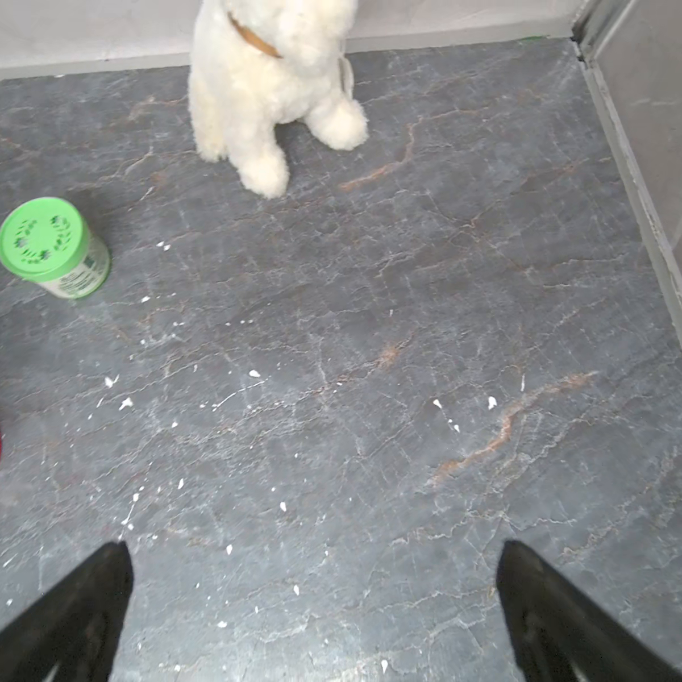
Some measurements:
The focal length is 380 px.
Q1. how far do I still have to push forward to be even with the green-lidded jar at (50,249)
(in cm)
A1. Still 24.2 centimeters.

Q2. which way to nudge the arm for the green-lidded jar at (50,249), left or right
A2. Going by the photo, left.

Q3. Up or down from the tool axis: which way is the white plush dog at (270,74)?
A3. Move up.

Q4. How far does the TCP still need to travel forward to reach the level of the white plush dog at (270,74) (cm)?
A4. 27.8 centimeters forward.

